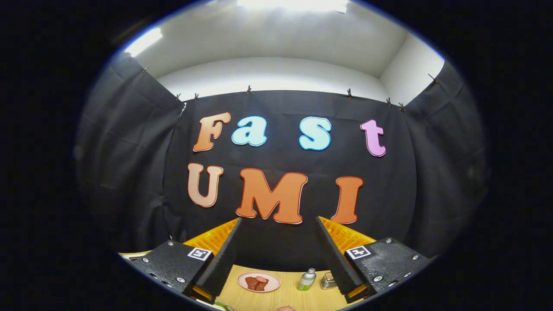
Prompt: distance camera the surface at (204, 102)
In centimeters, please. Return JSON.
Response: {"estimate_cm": 103.8}

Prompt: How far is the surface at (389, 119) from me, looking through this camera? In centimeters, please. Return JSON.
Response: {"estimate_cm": 82.0}

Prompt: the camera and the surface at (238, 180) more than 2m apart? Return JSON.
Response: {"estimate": false}

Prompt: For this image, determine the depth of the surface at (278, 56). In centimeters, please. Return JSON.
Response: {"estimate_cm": 186.3}

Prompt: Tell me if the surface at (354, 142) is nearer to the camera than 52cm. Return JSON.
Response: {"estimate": false}

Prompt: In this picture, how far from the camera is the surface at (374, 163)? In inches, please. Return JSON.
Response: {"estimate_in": 28.2}

